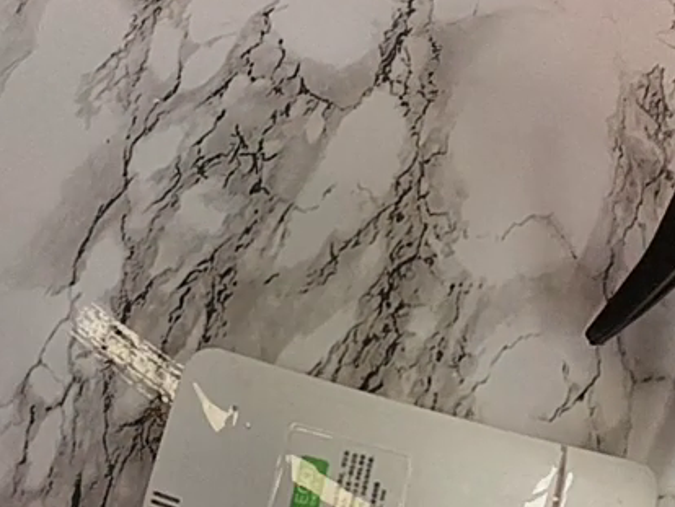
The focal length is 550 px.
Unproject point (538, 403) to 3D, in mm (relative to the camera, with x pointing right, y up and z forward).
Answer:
(61, -45, 156)

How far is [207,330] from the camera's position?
15.0 centimetres

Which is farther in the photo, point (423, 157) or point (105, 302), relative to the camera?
point (423, 157)

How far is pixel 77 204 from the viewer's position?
0.158 metres

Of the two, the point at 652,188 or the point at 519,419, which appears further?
the point at 652,188

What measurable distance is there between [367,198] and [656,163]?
4.98 inches

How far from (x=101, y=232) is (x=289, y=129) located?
0.068m

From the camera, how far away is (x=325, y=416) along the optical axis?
0.129m

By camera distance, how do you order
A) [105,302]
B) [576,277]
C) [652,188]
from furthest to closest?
[652,188] → [576,277] → [105,302]

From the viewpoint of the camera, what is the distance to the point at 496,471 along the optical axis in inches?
5.10

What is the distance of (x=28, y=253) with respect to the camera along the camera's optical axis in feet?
0.494

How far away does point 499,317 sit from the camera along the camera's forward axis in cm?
16.4

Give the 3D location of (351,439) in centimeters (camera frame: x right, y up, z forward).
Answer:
(0.3, -4.5, 12.7)

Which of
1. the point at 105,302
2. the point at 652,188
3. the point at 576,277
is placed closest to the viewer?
the point at 105,302

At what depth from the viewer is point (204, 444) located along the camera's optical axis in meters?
0.122

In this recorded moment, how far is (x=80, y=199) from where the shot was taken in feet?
0.521

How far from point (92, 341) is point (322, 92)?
109 mm

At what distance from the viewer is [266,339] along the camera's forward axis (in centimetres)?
15.2

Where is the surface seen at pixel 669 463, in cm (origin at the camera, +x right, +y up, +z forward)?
(11.3, -7.0, 15.4)

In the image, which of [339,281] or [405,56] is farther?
[405,56]

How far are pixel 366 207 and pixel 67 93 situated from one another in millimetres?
111

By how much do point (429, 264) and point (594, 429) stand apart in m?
0.075

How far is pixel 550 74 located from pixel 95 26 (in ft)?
0.588
